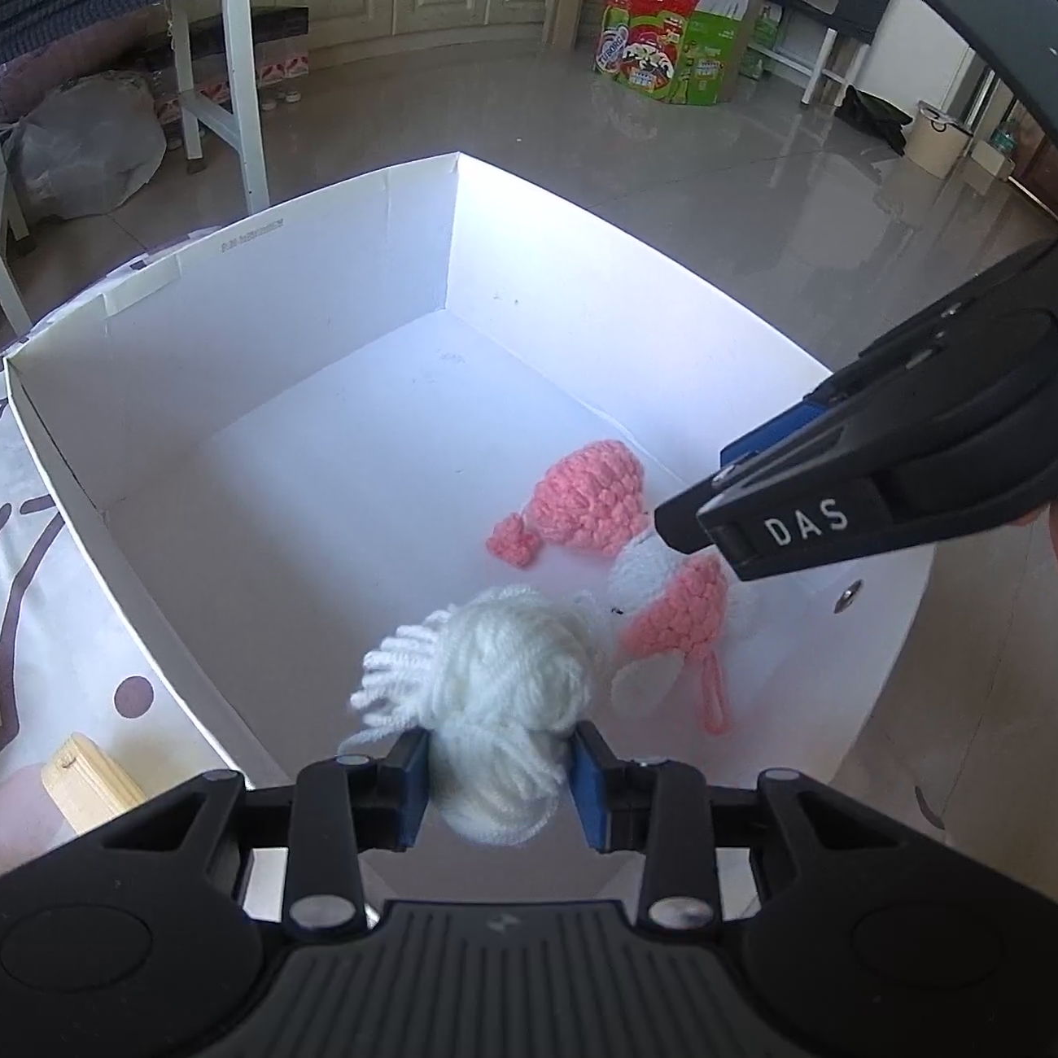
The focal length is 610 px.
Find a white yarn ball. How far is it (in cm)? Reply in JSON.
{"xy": [500, 674], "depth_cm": 12.3}
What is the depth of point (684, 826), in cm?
7.8
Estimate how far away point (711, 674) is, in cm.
26.6
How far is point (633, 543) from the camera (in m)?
0.258
